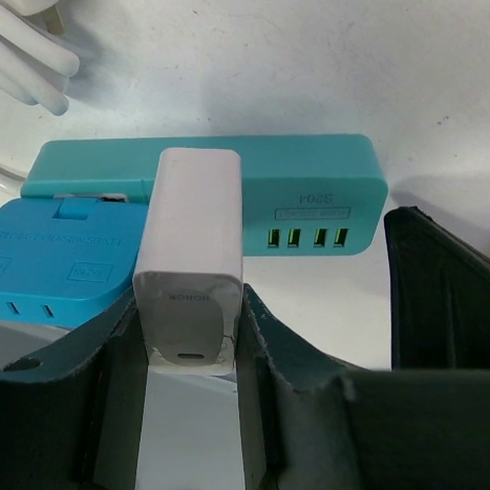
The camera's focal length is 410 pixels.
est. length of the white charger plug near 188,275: 73 mm
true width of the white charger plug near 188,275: 28 mm
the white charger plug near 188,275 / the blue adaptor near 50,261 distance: 62 mm
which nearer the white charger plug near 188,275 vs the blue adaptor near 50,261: The white charger plug
